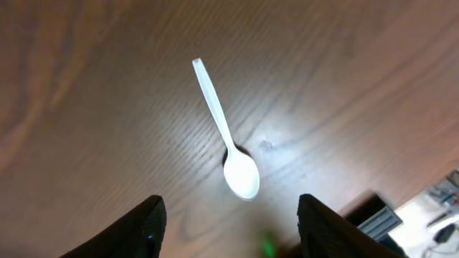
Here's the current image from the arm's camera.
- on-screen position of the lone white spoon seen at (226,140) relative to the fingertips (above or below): above
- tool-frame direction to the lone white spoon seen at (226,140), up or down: down
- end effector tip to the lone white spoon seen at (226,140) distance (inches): 6
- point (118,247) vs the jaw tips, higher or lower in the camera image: lower
